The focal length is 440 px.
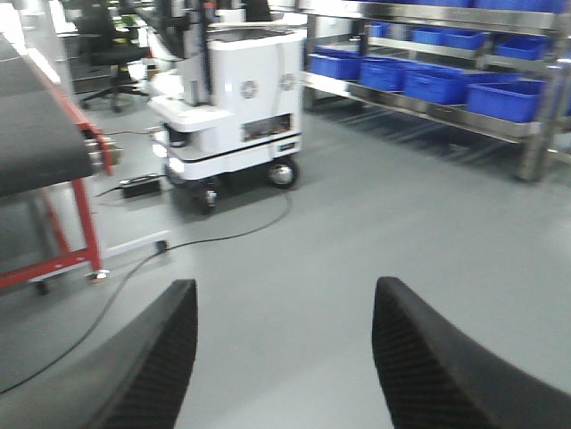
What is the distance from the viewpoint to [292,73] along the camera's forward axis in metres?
2.25

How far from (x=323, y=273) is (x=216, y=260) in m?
0.48

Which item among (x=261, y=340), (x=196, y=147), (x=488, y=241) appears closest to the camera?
(x=261, y=340)

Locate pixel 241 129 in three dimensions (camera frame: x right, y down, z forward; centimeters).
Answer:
(-21.6, -35.7, 221.3)

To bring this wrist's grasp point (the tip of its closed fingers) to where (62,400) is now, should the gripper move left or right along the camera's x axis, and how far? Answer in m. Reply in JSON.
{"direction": "left", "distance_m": 0.032}

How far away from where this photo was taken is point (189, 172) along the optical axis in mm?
2145

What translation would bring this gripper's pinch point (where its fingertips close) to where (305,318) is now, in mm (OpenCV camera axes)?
(77, 401, 1484)

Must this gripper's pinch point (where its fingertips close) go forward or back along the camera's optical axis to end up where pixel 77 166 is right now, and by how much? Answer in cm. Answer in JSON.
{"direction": "forward", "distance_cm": 93.0}

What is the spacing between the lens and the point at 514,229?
212.6 centimetres

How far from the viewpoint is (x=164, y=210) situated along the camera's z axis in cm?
236.1

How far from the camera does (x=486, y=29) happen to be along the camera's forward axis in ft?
7.82

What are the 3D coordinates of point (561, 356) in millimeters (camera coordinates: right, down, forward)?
(893, 502, 1427)

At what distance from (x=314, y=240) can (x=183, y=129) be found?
2.621 feet

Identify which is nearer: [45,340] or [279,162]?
[45,340]

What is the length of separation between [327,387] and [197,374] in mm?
409

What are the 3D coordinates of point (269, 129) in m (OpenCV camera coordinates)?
(-0.076, -0.374, 2.321)

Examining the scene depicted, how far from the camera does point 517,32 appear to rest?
2.24m

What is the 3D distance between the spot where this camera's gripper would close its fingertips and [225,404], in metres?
1.32

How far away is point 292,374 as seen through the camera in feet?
4.55

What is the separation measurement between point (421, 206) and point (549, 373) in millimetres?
1104

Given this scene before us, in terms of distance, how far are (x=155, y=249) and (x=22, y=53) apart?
1.14 m

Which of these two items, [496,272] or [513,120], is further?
[513,120]

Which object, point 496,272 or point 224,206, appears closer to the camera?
point 496,272

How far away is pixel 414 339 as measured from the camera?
0.09m

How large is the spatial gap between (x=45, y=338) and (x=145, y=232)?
0.71 m

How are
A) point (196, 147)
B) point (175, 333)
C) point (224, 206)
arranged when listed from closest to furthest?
point (175, 333) < point (196, 147) < point (224, 206)

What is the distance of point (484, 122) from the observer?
2.52m
